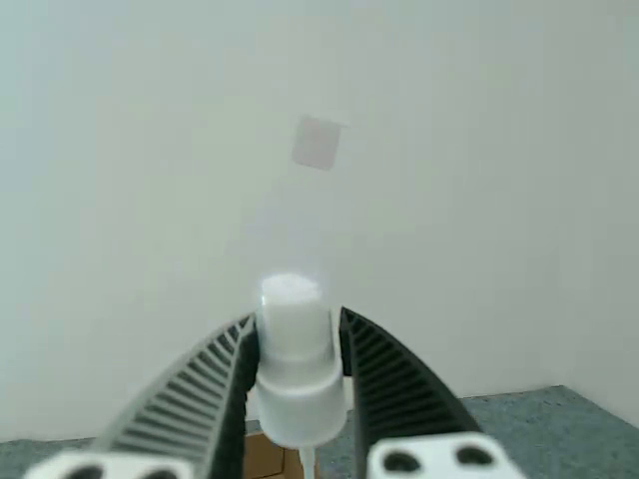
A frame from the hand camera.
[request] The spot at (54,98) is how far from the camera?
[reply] about 44.0 cm
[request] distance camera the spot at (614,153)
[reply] about 60.1 cm
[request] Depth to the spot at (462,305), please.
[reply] about 61.9 cm
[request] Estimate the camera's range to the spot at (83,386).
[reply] about 53.0 cm
